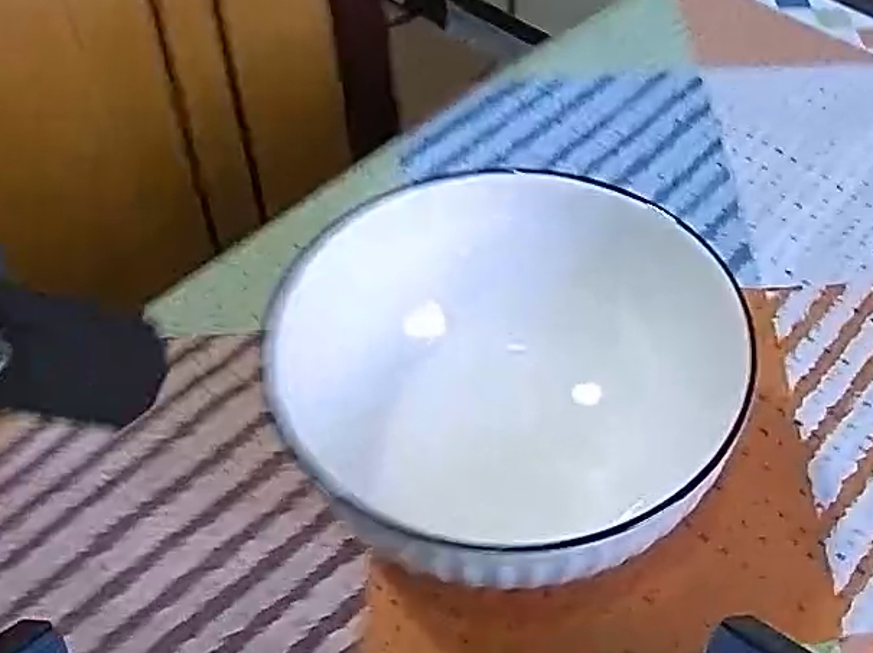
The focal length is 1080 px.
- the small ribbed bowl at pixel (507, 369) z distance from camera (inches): 11.5
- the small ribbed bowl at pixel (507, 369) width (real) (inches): 4.5
